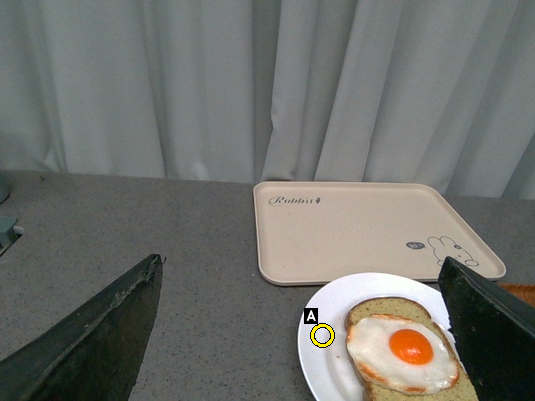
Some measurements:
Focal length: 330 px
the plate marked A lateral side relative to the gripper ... right
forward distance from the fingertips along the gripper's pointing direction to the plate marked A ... 172 mm
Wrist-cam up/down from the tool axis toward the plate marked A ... down
